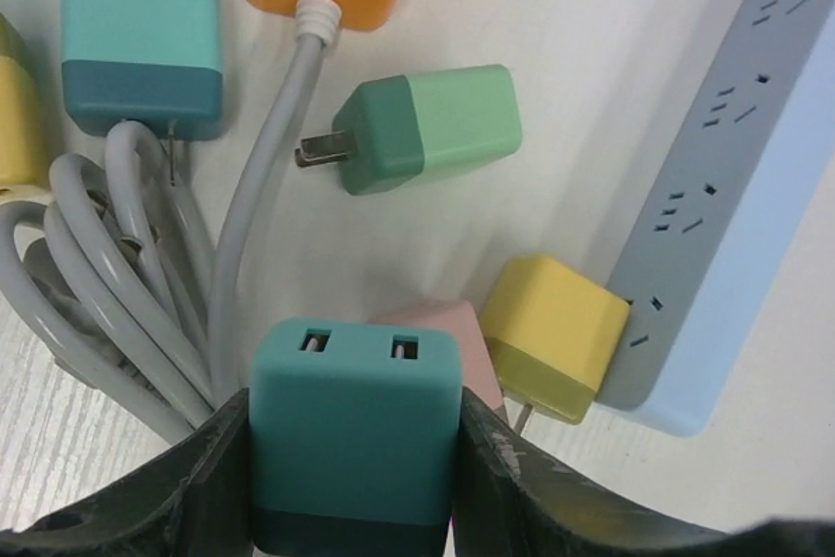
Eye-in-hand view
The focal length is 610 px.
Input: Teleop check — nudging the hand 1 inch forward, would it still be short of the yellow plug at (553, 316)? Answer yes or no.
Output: yes
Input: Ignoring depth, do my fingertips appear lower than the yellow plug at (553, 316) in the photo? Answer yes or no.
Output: yes
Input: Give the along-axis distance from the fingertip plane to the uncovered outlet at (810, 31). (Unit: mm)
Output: 114 millimetres
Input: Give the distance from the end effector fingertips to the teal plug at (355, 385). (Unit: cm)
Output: 4.1 centimetres
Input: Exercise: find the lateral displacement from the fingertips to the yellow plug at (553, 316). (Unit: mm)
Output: right: 61 millimetres
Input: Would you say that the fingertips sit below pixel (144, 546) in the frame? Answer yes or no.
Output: no
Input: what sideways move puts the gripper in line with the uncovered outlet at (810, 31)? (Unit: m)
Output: right: 0.147 metres
